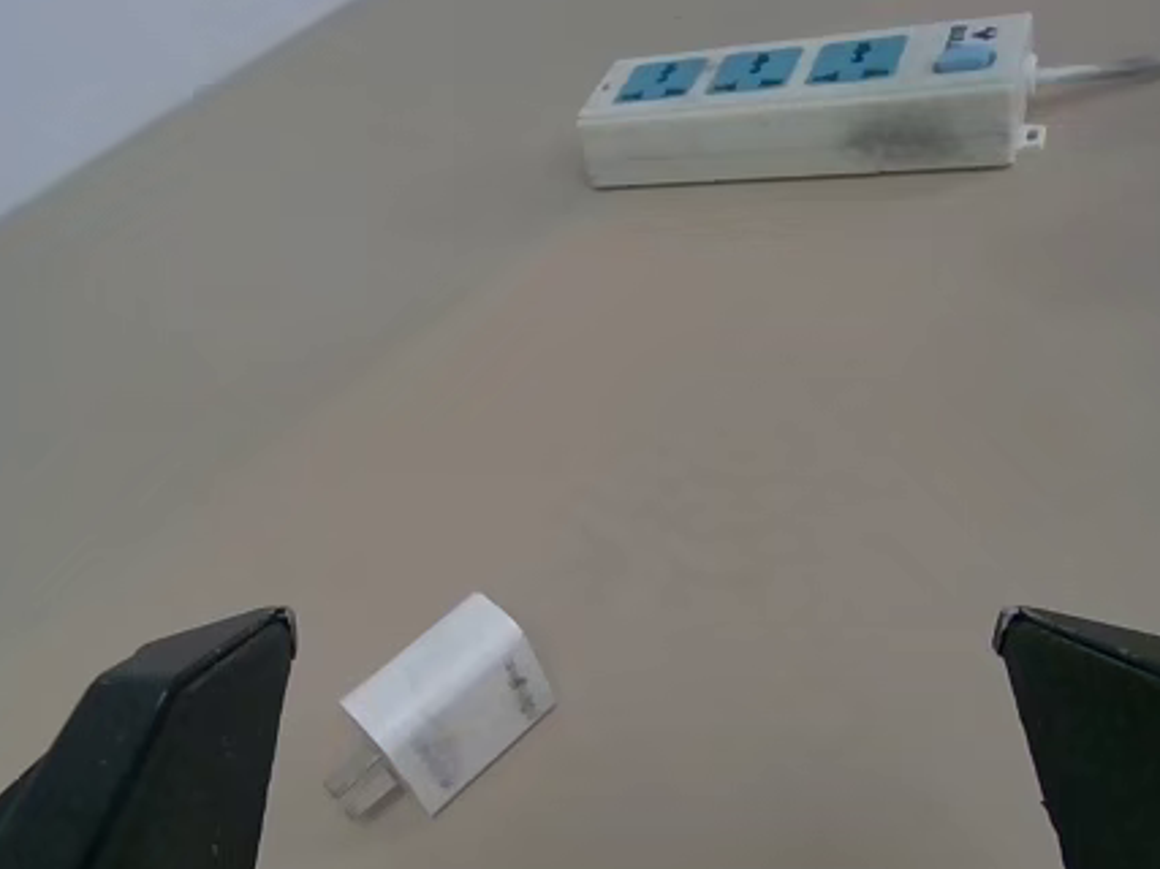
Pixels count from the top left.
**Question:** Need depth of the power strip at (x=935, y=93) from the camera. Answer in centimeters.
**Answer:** 36.2 cm

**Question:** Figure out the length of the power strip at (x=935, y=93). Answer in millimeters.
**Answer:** 162 mm

